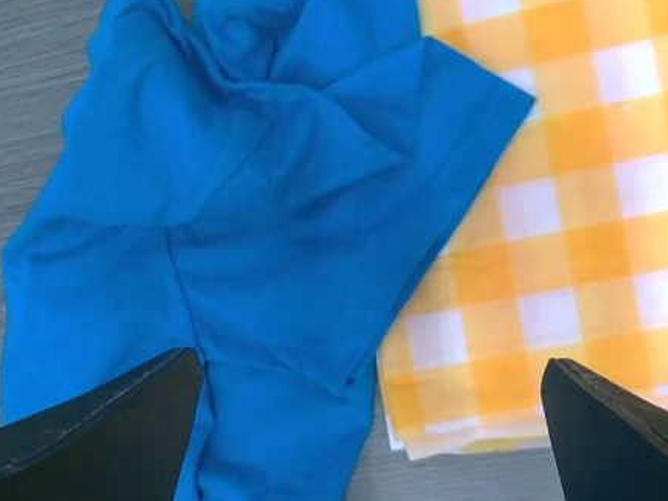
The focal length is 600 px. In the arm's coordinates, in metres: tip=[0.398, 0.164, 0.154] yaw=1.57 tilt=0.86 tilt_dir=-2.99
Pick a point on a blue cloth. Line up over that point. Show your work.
Blue cloth: at (275, 159)
Where the gripper would land: (420, 329)
Offset right in the picture ≈ -0.064 m
Offset up in the picture ≈ 0.077 m
Picture right, in the arm's axes = (cos(yaw), sin(yaw)) = (cos(1.57), sin(1.57)) = (0.001, 1.000)
Picture up, in the arm's axes = (-sin(yaw), cos(yaw)) = (-1.000, 0.001)
Move = offset right × picture right + offset up × picture up = -0.064 × (0.001, 1.000) + 0.077 × (-1.000, 0.001) = (-0.077, -0.064) m
New position = tip + move = (0.398, 0.164) + (-0.077, -0.064) = (0.321, 0.100) m
Distance to move = √((-0.077)² + (-0.064)²) = 0.100 m
Lined up to begin with (within 0.02 m)? 0.100 ≥ 0.02, so no
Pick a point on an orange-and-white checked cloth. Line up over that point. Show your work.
Orange-and-white checked cloth: at (664, 235)
Where the gripper would land: (420, 329)
Offset right in the picture ≈ 0.108 m
Offset up in the picture ≈ 0.043 m
Picture right, in the arm's axes = (cos(yaw), sin(yaw)) = (cos(1.57), sin(1.57)) = (0.001, 1.000)
Picture up, in the arm's axes = (-sin(yaw), cos(yaw)) = (-1.000, 0.001)
Move = offset right × picture right + offset up × picture up = 0.108 × (0.001, 1.000) + 0.043 × (-1.000, 0.001) = (-0.043, 0.108) m
New position = tip + move = (0.398, 0.164) + (-0.043, 0.108) = (0.355, 0.272) m
Distance to move = √((-0.043)² + 0.108²) = 0.116 m
Lined up to begin with (within 0.02 m)? 0.116 ≥ 0.02, so no
